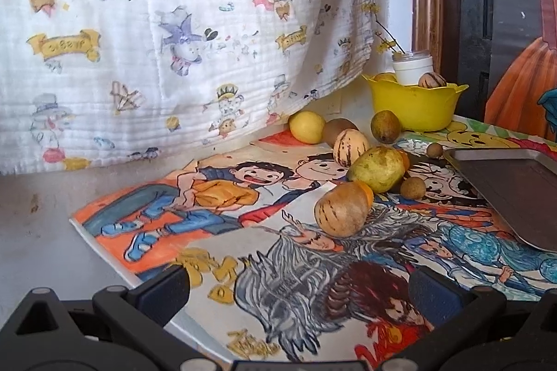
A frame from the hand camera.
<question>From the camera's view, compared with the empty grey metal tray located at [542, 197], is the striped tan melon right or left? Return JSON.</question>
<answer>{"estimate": "left"}</answer>
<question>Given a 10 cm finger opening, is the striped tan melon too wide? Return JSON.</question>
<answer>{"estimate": false}</answer>
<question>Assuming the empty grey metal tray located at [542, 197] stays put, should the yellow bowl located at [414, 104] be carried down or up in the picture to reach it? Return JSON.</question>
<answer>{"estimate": "down"}</answer>
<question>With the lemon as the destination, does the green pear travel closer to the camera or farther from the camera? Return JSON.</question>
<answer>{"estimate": "farther"}</answer>
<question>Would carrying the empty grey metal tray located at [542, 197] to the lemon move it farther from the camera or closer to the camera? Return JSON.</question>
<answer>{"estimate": "farther"}</answer>
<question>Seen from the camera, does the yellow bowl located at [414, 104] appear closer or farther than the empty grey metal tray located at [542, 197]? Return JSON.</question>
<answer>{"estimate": "farther"}</answer>
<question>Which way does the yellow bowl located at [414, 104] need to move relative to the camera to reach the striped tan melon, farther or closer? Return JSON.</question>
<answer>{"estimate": "closer"}</answer>
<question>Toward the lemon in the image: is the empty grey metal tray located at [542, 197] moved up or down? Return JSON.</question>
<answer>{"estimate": "up"}</answer>
